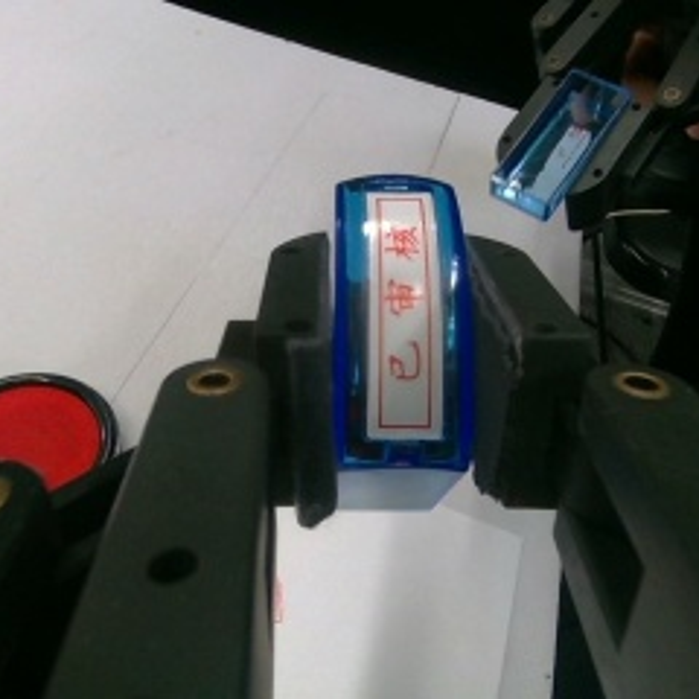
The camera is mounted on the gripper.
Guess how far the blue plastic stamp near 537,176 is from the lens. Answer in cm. I'd say 20.5 centimeters.
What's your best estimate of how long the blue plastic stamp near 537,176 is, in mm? Best guess, 52 millimeters.
